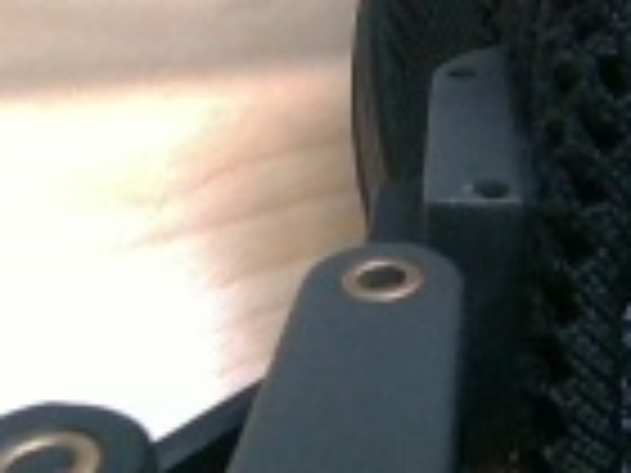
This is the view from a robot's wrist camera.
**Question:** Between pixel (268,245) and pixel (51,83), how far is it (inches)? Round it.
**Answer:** approx 2 in

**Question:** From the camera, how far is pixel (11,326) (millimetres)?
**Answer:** 168 mm or so.

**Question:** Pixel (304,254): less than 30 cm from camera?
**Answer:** yes

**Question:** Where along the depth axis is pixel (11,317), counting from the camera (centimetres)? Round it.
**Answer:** 17 cm or so.

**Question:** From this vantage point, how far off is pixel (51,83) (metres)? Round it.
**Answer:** 0.19 m from the camera.

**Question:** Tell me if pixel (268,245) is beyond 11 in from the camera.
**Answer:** no

